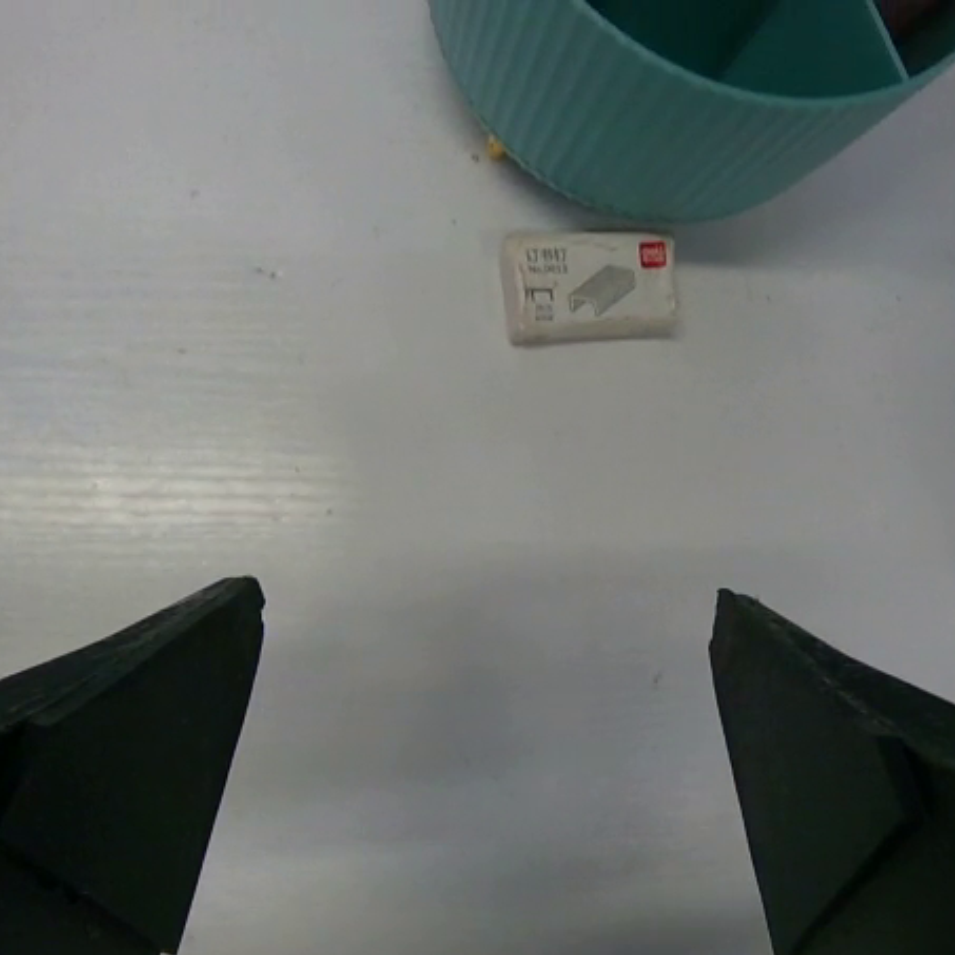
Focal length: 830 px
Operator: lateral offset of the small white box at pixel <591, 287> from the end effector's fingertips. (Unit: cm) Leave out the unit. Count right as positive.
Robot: 2.9
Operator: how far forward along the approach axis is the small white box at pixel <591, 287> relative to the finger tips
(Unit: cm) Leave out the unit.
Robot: 13.4
